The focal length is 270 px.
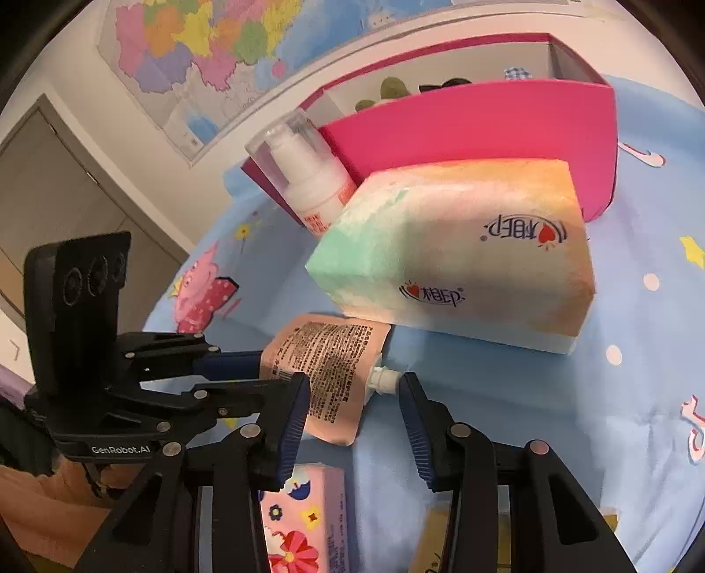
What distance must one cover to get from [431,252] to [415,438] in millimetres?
68

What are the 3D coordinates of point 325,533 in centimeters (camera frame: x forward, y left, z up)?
(8.3, 1.2, -9.1)

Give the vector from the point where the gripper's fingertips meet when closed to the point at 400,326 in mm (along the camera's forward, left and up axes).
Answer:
(22, -25, 28)

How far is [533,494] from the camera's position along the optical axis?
0.150 ft

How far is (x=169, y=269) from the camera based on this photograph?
1.204 m

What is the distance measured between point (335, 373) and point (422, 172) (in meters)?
0.115

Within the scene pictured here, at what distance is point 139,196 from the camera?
98.4cm

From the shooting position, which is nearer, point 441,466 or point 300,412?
point 441,466

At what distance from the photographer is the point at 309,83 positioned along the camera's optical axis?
300mm

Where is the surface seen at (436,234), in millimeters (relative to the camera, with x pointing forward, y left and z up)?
(98, -32, 29)

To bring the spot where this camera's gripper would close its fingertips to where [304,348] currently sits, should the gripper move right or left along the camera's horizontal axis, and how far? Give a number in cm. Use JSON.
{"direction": "left", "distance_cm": 3.0}

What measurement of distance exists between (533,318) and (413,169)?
3.91 inches

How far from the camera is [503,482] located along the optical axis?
6.0 centimetres

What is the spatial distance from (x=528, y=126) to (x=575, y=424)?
0.450ft

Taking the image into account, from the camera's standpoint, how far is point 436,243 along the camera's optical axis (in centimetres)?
9.6

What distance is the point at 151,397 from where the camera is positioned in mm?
98

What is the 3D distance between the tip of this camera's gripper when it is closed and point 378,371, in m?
0.013

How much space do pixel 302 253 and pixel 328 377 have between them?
0.147 m

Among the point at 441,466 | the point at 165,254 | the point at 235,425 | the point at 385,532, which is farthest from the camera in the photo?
the point at 165,254

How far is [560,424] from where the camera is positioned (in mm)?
81

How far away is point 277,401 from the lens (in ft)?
0.306

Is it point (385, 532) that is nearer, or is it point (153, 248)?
point (385, 532)

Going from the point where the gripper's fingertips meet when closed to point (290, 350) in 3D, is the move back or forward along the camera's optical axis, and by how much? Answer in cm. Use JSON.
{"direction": "forward", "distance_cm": 2.7}

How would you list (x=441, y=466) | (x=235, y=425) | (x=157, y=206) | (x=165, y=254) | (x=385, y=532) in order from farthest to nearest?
(x=165, y=254) → (x=157, y=206) → (x=235, y=425) → (x=385, y=532) → (x=441, y=466)

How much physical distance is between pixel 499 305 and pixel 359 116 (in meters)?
0.127

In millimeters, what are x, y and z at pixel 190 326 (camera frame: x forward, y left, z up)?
(289, 200, -19)
